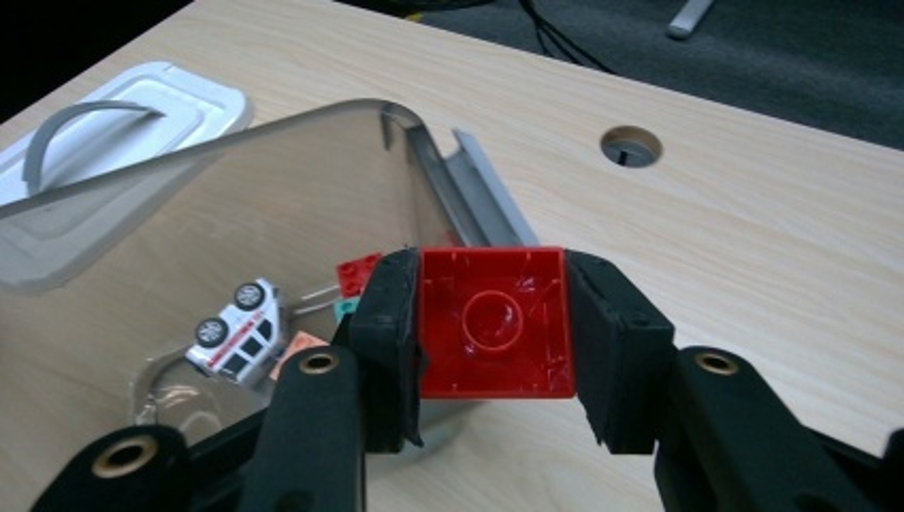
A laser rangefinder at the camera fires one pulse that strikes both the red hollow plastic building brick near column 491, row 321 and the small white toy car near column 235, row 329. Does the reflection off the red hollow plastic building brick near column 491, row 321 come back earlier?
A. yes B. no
A. yes
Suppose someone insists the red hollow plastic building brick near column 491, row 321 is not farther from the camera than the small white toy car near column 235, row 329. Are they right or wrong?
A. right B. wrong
A. right
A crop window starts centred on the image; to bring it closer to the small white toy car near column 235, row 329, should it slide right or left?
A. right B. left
B. left
